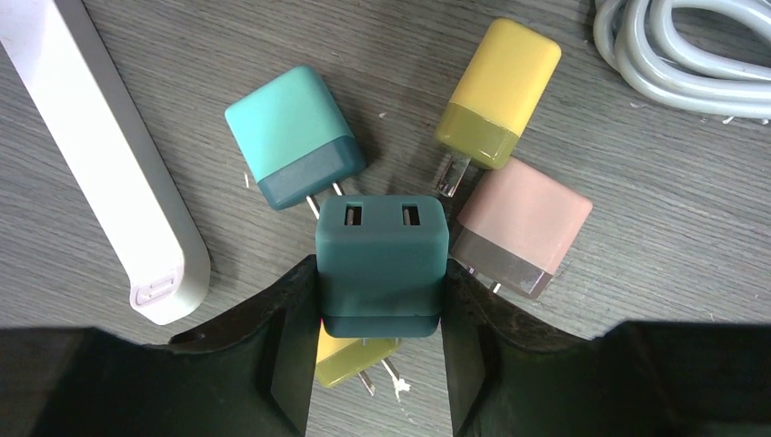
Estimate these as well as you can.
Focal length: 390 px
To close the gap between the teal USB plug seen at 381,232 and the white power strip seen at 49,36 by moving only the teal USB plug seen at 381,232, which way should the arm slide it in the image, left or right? Left.
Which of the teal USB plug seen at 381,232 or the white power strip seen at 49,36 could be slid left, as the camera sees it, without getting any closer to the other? The white power strip.
